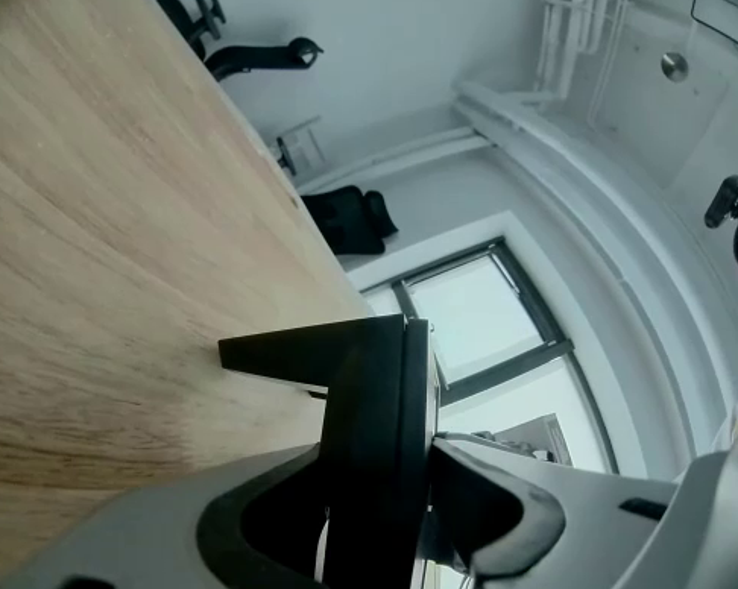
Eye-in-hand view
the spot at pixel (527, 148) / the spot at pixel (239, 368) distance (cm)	193.9
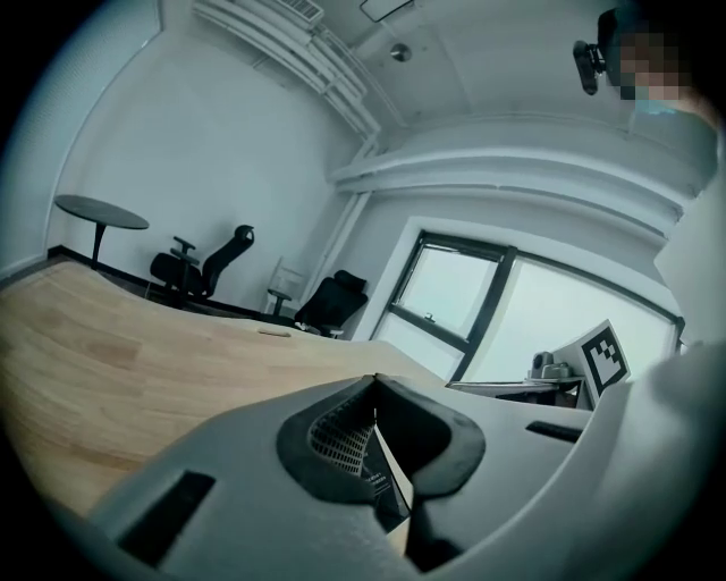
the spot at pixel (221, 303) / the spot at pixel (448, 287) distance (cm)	244.3
